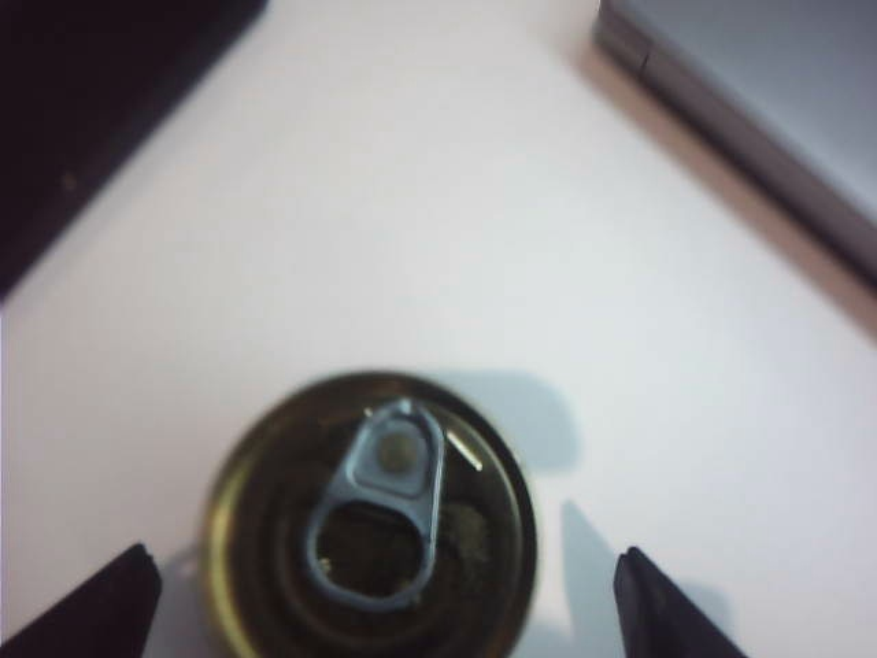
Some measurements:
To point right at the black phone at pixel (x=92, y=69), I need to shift 11.2 cm to the left and 4.6 cm up.
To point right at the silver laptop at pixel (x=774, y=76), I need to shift 10.1 cm to the right and 4.9 cm up.
